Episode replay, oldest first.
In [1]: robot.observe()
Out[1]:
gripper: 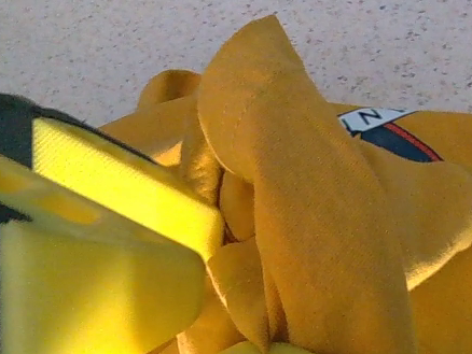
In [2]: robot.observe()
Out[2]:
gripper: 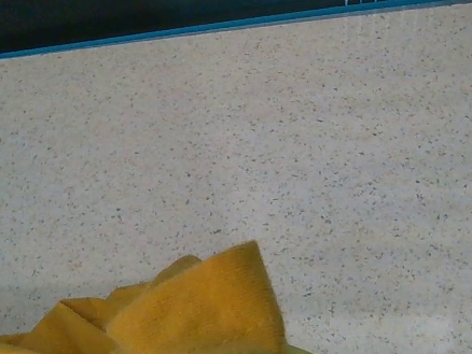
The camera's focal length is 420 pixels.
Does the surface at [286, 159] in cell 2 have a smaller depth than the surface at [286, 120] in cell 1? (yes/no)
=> no
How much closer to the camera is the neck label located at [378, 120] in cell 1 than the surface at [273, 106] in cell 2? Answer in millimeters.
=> 247mm
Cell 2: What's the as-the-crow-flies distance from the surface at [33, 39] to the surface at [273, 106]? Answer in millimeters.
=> approximately 381mm
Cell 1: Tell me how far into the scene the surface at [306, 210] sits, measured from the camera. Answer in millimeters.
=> approximately 84mm
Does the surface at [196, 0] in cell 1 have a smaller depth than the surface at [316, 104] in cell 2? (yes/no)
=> yes
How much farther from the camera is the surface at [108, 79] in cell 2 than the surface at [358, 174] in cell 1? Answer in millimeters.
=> 455mm
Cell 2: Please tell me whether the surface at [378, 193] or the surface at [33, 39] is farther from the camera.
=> the surface at [33, 39]
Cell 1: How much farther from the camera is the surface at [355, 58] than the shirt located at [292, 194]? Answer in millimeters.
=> approximately 170mm
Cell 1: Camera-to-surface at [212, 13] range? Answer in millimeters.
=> approximately 329mm
